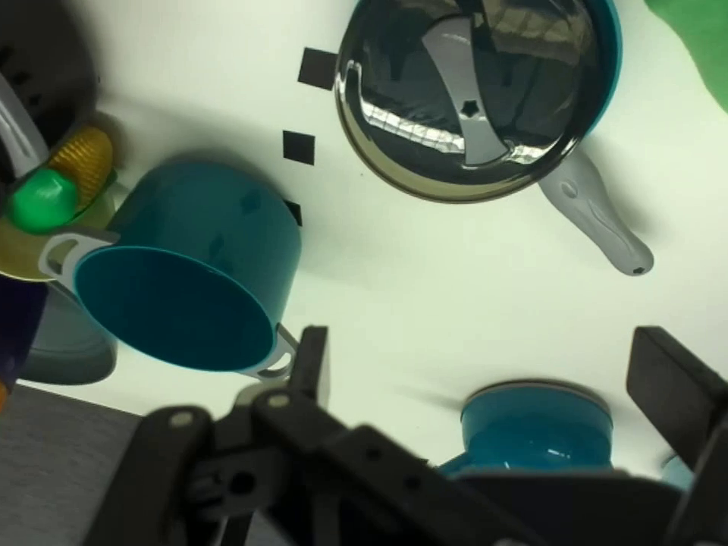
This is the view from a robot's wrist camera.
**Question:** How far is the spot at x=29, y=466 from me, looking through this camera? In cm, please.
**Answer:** 109 cm

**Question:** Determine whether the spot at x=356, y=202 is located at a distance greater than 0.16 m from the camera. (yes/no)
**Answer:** yes

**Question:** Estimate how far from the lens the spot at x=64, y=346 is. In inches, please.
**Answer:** 20 in

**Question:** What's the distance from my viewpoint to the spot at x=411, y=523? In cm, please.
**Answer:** 8 cm

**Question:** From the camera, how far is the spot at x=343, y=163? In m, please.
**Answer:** 0.32 m

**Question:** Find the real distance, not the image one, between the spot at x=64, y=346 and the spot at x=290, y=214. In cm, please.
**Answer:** 31 cm

